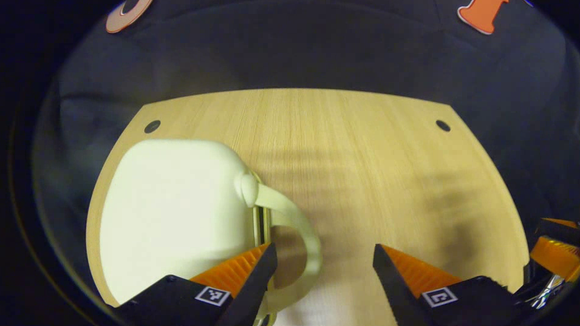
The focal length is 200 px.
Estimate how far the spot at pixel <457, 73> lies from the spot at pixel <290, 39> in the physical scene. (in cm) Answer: roughly 51.5 cm
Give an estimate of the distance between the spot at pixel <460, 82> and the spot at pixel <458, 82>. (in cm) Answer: roughly 0.8 cm
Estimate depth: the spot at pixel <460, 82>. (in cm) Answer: roughly 39.4 cm
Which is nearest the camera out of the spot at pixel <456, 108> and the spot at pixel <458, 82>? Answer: the spot at pixel <458, 82>
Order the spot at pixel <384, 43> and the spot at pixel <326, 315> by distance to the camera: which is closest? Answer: the spot at pixel <326, 315>
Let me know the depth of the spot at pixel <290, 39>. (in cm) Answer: roughly 38.0 cm
